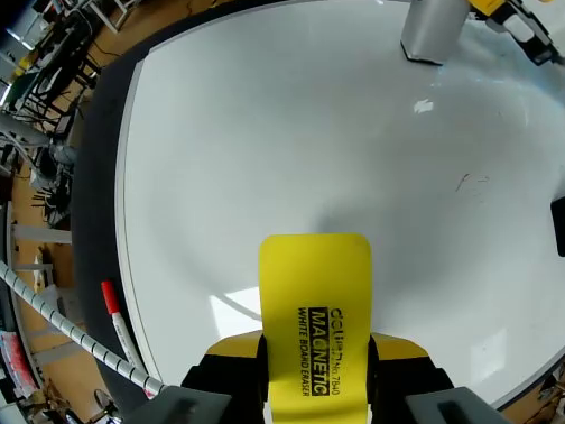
Query: How far off is the faint fleck at (464,182) from whoever took this picture?
Result: It's roughly 6.6 inches from the lens.
Query: Estimate the distance from the camera to the spot at (485,254).
Result: 6.0 inches.
Query: How far off is the spot at (269,217) from whoever took this picture?
Result: I'd estimate 7.4 inches.
Query: Looking at this photo, would you say the spot at (455,218) is nearer to the camera than the spot at (351,276)? Yes or no?
Result: No.
Query: Which has the larger distance to the camera, the spot at (295,247) or the spot at (219,256)?
Result: The spot at (219,256), I'd say.
